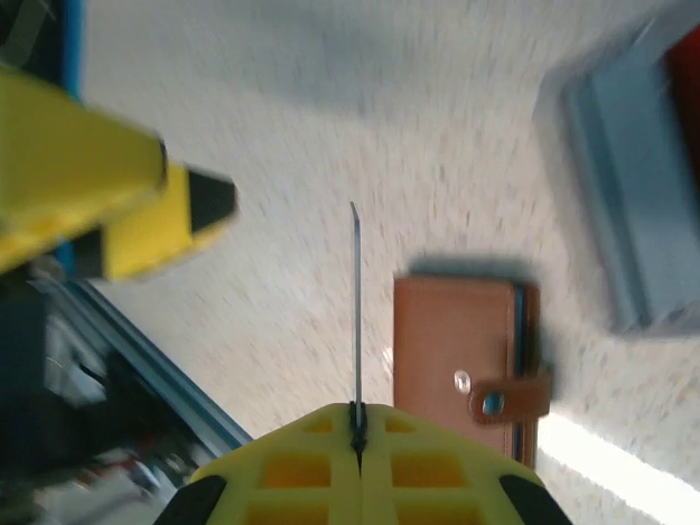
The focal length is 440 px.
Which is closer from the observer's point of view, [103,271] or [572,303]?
[103,271]

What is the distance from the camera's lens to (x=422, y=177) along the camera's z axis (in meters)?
0.250

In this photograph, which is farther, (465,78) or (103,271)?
(465,78)

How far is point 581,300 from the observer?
202 millimetres

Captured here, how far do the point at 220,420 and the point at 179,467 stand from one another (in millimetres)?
89

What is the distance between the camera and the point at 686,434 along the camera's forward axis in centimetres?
18.0

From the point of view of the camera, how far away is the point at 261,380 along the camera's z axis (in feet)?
1.179

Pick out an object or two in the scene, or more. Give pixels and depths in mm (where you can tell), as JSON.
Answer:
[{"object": "thin card", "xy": [357, 294]}, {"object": "card holder", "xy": [458, 357], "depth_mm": 225}, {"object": "clear tray", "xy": [628, 205]}]

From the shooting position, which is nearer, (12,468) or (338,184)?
(338,184)

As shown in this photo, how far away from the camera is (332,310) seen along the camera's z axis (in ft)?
0.996

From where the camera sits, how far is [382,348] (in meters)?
0.278

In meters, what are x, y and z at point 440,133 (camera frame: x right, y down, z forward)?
(0.050, -0.071, 0.241)

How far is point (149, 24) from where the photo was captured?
427 millimetres

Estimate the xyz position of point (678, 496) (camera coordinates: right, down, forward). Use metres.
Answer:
(0.140, 0.100, 0.184)

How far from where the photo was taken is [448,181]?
9.45 inches

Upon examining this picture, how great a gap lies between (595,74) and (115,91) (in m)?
0.498

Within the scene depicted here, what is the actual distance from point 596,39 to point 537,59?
0.025 metres

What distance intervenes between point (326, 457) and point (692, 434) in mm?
188
